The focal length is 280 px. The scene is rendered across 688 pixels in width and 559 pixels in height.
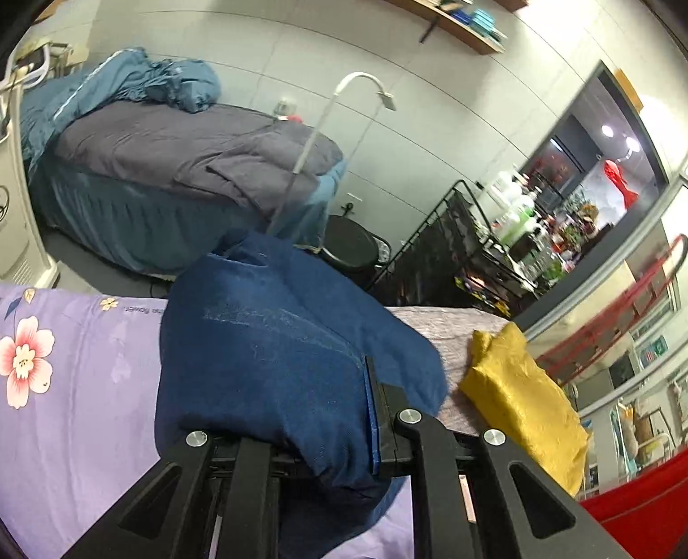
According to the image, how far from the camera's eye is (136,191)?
2.244 feet

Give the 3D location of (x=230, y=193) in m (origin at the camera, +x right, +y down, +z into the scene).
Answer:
(-0.303, -0.232, 0.675)

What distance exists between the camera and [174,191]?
0.675 metres

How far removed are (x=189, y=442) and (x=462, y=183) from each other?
1.389 metres

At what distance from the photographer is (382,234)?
1.585 m

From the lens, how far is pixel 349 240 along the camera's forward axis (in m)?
1.227

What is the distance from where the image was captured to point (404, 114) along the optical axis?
42.69 inches

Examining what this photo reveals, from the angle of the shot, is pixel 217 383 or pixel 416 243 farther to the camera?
pixel 416 243

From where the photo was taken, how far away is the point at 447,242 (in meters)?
1.102

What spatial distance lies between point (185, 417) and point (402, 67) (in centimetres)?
133.3

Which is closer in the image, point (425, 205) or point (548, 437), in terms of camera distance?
point (548, 437)

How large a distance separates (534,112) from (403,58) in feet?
2.163

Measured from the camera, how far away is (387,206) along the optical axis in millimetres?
1447

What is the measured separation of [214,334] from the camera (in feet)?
0.306

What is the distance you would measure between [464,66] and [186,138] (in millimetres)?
1161

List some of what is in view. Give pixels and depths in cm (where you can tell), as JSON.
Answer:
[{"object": "pinkish-grey cover", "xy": [450, 331], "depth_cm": 65.0}, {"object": "lilac flowered bed sheet", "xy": [78, 394]}, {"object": "grey-and-teal bed", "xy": [177, 170], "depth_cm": 66.1}, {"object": "white cabinet", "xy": [11, 192]}, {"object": "folded mustard-yellow cloth", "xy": [522, 394], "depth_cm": 45.7}, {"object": "dark blue garment", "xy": [276, 349]}]

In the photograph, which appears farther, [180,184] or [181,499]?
[180,184]

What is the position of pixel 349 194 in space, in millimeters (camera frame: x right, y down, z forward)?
(27, -458, 1437)
